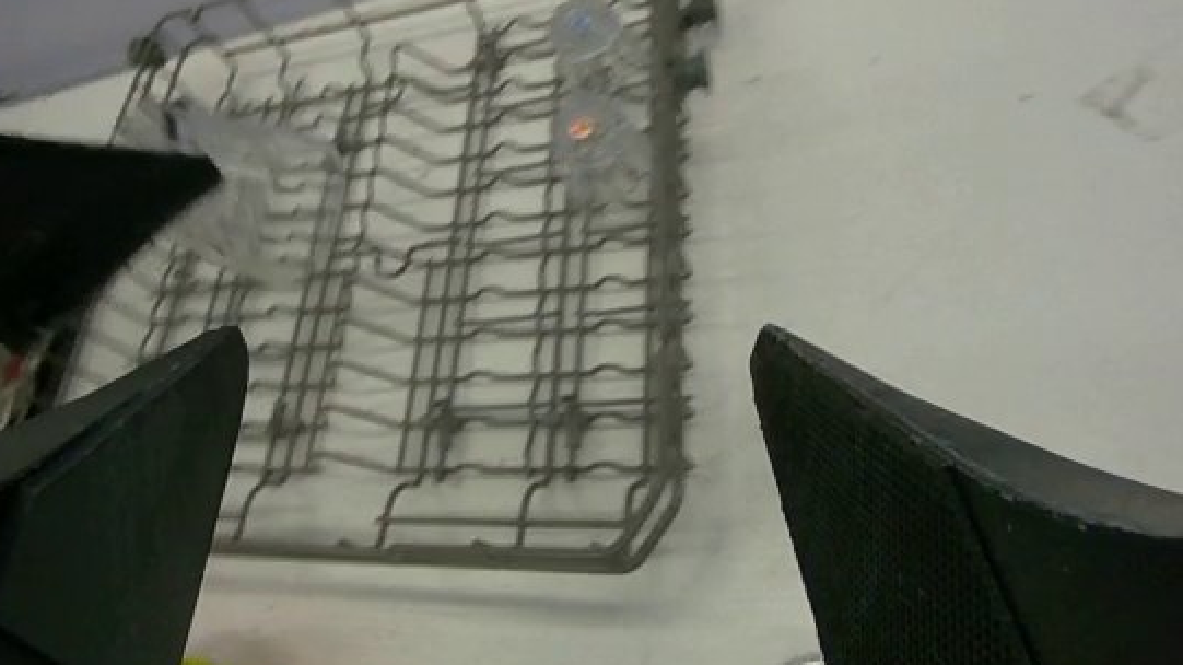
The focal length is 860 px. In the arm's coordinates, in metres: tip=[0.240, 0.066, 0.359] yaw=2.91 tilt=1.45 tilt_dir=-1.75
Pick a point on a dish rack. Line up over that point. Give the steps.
Dish rack: pixel (466, 401)
Where the gripper would land: (776, 601)
Gap right in the picture: about -0.169 m
Gap up in the picture: about 0.125 m
Picture right, in the arm's axes = (cos(yaw), sin(yaw)) = (cos(2.91), sin(2.91)) = (-0.973, 0.230)
Picture up, in the arm's axes = (-sin(yaw), cos(yaw)) = (-0.230, -0.973)
Move = gap right * picture right + gap up * picture up = -0.169 * (-0.973, 0.230) + 0.125 * (-0.230, -0.973) = (0.136, -0.160) m
Target = tip + move = (0.240, 0.066) + (0.136, -0.160) = (0.376, -0.094) m
Distance to move = sqrt(0.136^2 + (-0.160)^2) = 0.210 m
Lined up before moving (within 0.02 m)? 0.210 >= 0.02, so no
